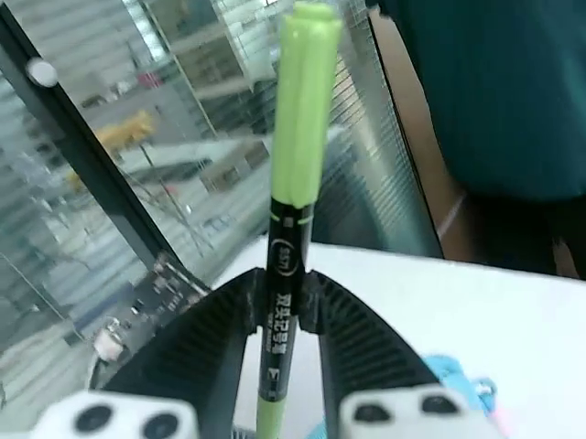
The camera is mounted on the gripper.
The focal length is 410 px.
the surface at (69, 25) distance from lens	65.7 centimetres
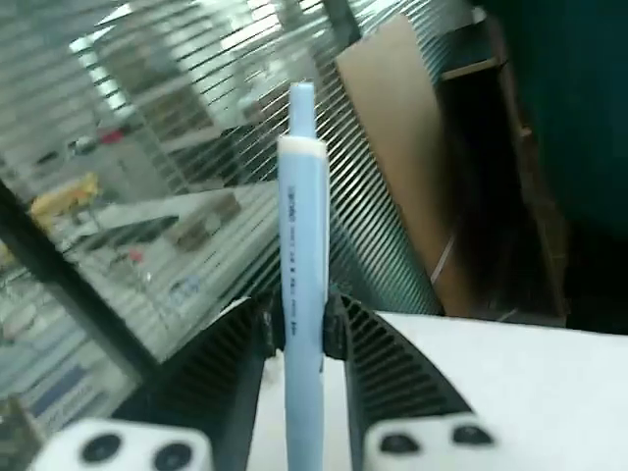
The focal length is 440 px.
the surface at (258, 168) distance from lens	96.1 centimetres
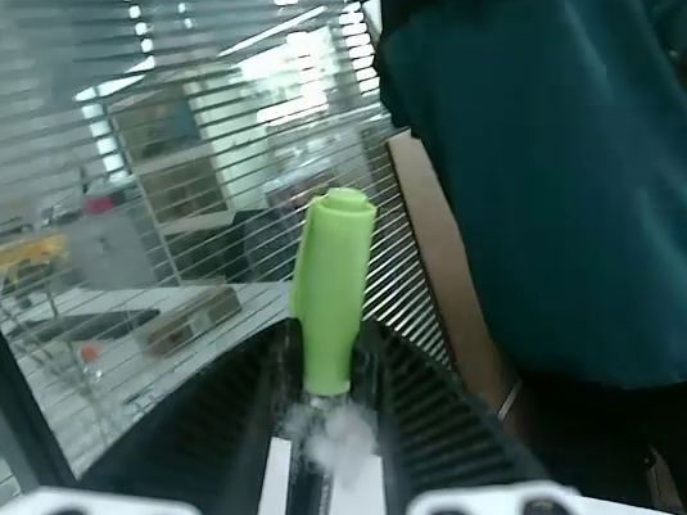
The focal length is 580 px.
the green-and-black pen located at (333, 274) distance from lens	12.8 centimetres
